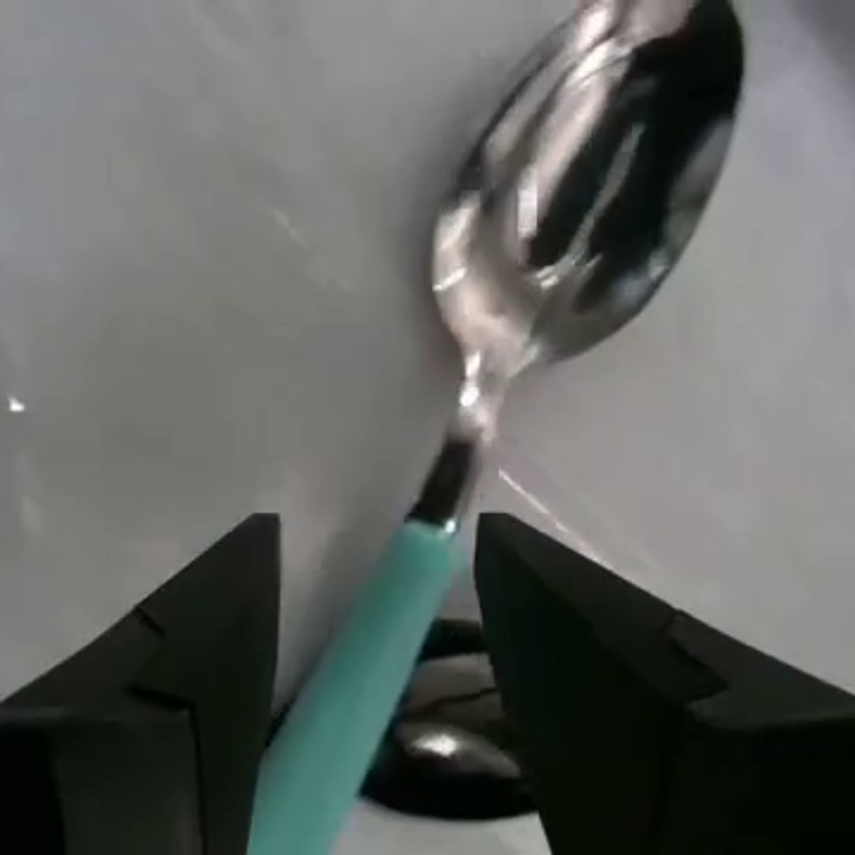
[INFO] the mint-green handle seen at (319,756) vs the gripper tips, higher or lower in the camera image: lower
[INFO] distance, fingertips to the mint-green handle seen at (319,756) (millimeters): 45
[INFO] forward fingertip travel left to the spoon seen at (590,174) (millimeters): 41
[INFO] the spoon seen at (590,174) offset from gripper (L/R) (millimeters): right 34
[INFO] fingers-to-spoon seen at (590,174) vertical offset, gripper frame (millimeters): up 50
